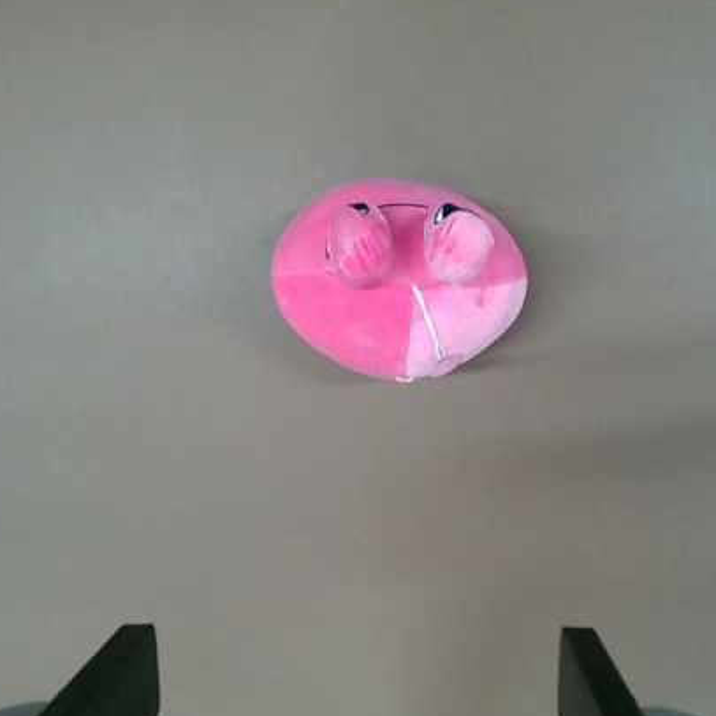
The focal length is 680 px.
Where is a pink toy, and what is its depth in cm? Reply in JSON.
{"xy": [398, 275], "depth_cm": 44.8}
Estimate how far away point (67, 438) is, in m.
0.62
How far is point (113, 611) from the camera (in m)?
0.65
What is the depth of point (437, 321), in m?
0.47
